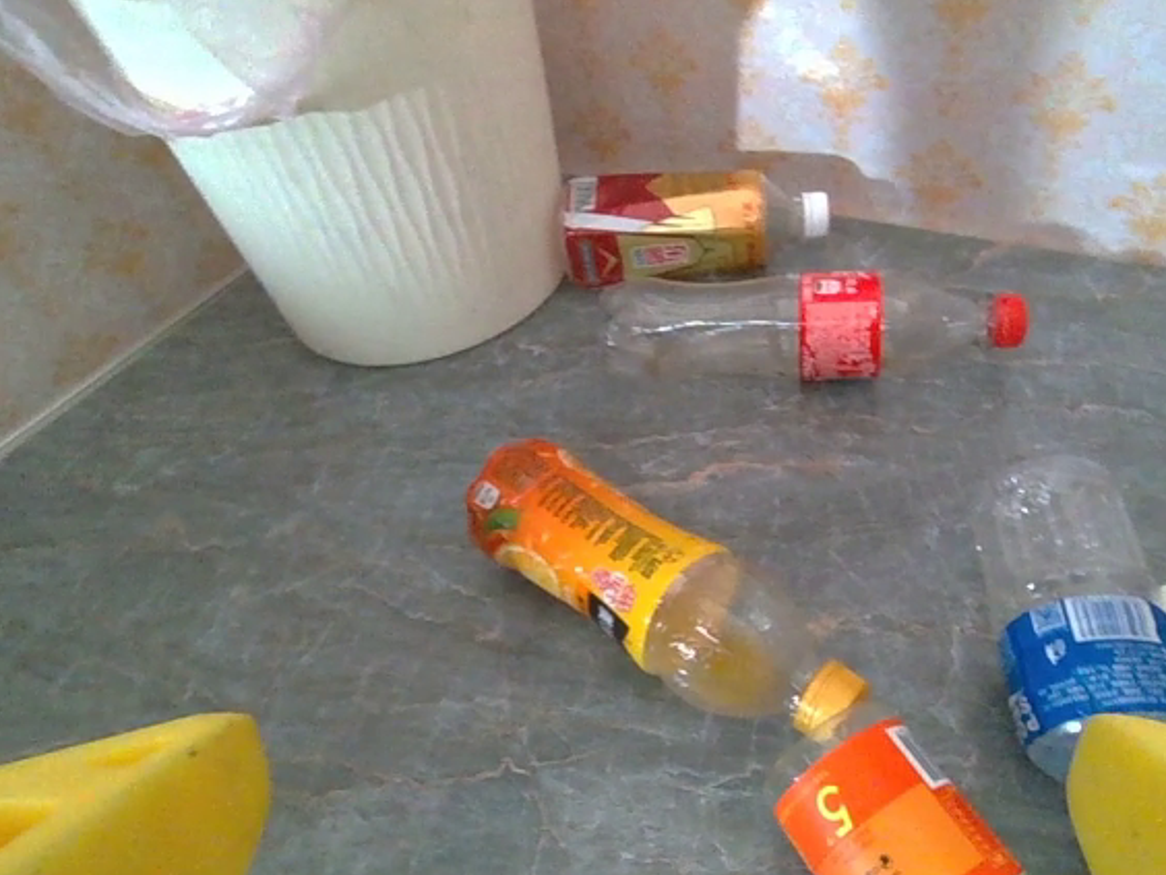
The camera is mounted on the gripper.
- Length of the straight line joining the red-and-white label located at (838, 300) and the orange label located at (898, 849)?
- Roughly 285mm
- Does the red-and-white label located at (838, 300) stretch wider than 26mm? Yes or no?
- Yes
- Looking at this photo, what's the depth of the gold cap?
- Roughly 305mm
